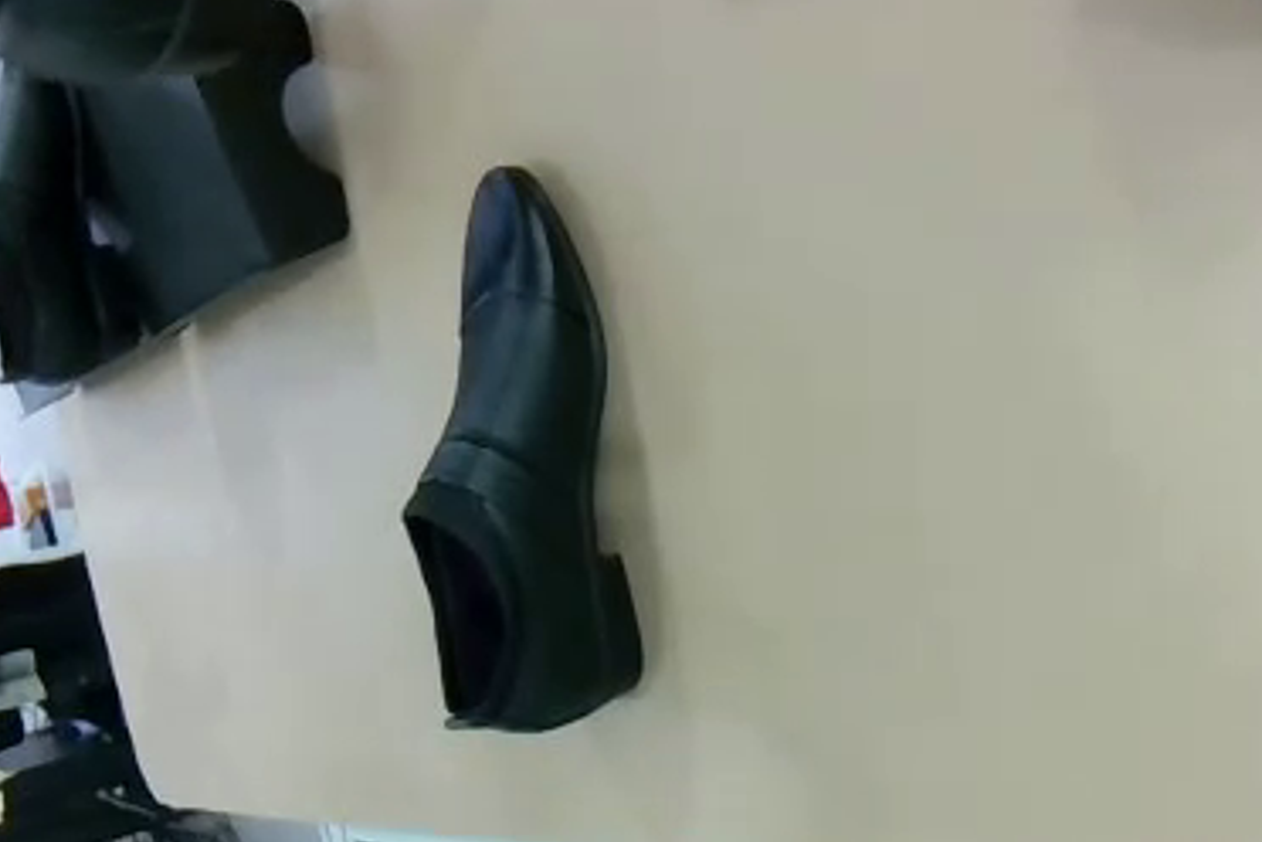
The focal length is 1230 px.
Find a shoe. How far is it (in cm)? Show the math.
Position in the image: (534, 612)
Edges: (475, 190), (540, 726)
Size in the image = √((540 - 475)² + (726 - 190)²) = 540 px
Actual size ≈ 26.6 cm
Depth = focal length × actual size / size in the image = 1230 × 26.6 / 540 = 60.6 cm
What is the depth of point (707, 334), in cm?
54.5
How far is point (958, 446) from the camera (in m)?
0.473
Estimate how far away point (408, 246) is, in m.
0.672
